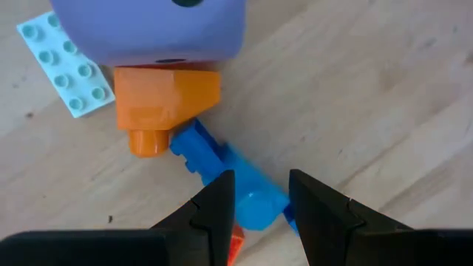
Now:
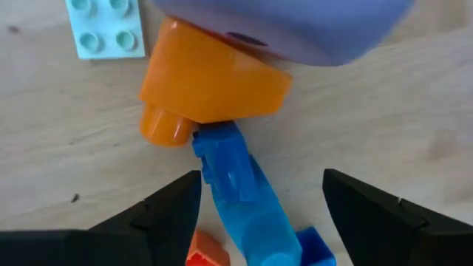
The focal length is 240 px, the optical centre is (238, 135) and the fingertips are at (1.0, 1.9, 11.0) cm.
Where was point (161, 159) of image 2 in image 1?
[157, 170]
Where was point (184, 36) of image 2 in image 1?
[129, 75]
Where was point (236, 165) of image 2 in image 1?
[201, 151]
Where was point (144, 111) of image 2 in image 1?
[129, 137]
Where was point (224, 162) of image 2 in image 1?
[195, 152]
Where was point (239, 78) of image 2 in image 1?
[179, 88]
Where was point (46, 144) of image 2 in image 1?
[75, 186]
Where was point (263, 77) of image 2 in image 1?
[196, 81]
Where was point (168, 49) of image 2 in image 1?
[122, 88]
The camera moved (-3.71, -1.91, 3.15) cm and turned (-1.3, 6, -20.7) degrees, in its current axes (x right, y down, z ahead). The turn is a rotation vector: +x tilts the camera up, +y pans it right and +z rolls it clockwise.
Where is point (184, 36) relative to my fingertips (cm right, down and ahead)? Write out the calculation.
Same point in image 1: (129, 75)
Lens distortion: small
Without the rotation = (129, 75) rotated by (1.3, -6, 20.7) degrees = (128, 25)
Shift in x = 128 - 184 = -56 px
Pixels from centre = 128 - 238 = -110 px
Depth = (focal length * move right - pixels from centre * move ahead) / shift = (240 * (-3.71) - (-110) * 3.15) / (-56) = (-890.4 - (-346.5)) / (-56) = -543.9 / (-56) = 9.7 cm
Right of the camera = (x - centre x) * depth / focal length = (184 - 238) * 9.7 / 240 = -2.2 cm
Down from the camera = (y - centre y) * depth / focal length = (36 - 135) * 9.7 / 240 = -4.0 cm
Offset = (right, down, depth) - fingertips = (-2.2, -4.0, 9.7) - (1.0, 1.9, 11.0) = (-3.2, -5.9, -1.3) cm
Between the fingers? no
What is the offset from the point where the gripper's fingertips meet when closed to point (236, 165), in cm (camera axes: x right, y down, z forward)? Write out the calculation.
Same point in image 1: (201, 151)
Lens distortion: small
Without the rotation = (201, 151) rotated by (1.3, -6, 20.7) degrees = (173, 127)
Shift in x = 173 - 236 = -63 px
Pixels from centre = 173 - 238 = -65 px
Depth = (focal length * move right - pixels from centre * move ahead) / shift = (240 * (-3.71) - (-65) * 3.15) / (-63) = (-890.4 - (-204.75)) / (-63) = -685.65 / (-63) = 10.9 cm
Right of the camera = (x - centre x) * depth / focal length = (236 - 238) * 10.9 / 240 = -0.1 cm
Down from the camera = (y - centre y) * depth / focal length = (165 - 135) * 10.9 / 240 = 1.4 cm
Offset = (right, down, depth) - fingertips = (-0.1, 1.4, 10.9) - (1.0, 1.9, 11.0) = (-1.1, -0.5, -0.1) cm
Between the fingers? yes
